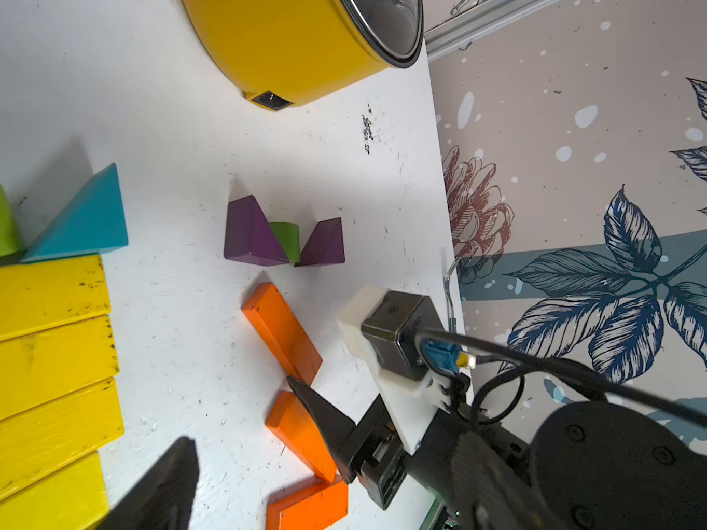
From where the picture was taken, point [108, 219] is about 162 millimeters away.
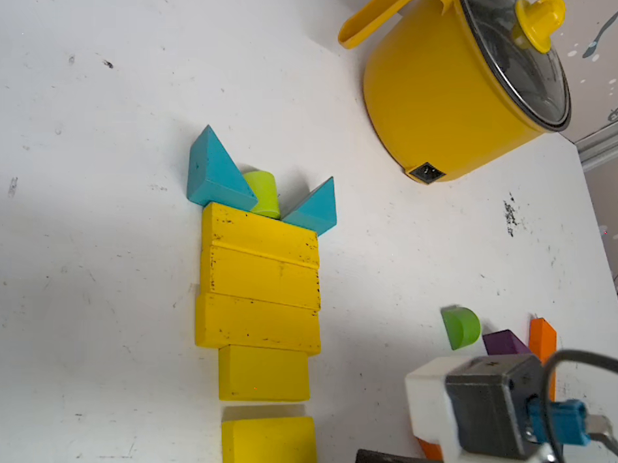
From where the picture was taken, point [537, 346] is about 507 millimeters away.
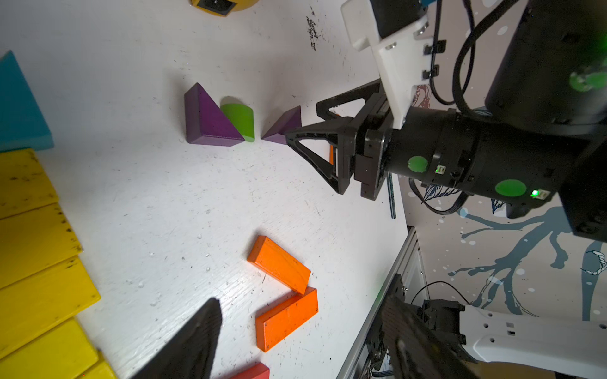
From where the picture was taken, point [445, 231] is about 636 millimeters away.
